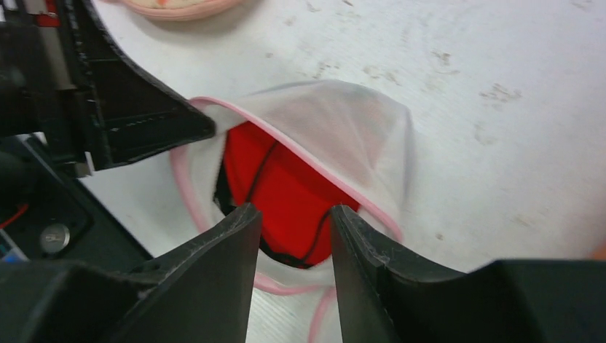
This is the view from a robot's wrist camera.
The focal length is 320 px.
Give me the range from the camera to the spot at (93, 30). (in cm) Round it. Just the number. 16
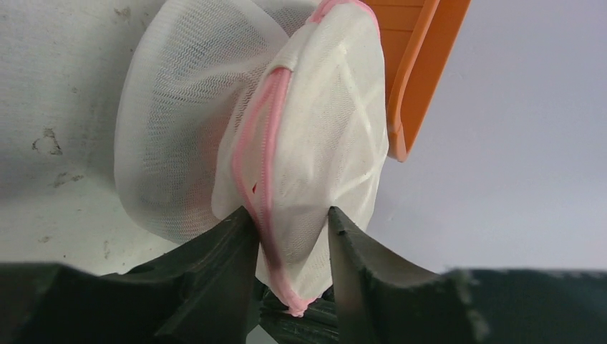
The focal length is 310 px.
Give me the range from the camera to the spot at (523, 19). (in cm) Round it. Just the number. 62
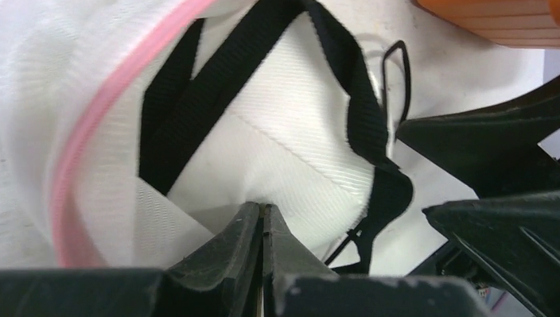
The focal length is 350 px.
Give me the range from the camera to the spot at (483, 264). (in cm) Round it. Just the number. 16
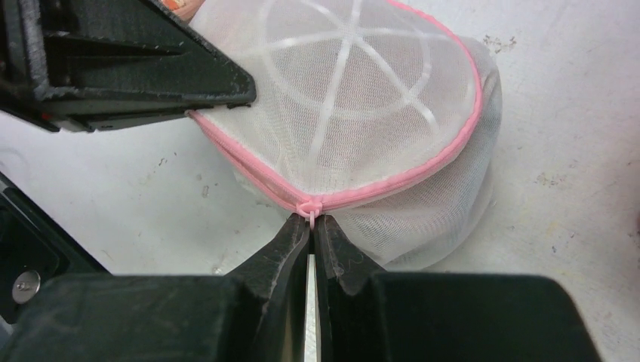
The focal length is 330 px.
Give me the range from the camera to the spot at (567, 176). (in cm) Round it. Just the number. 24
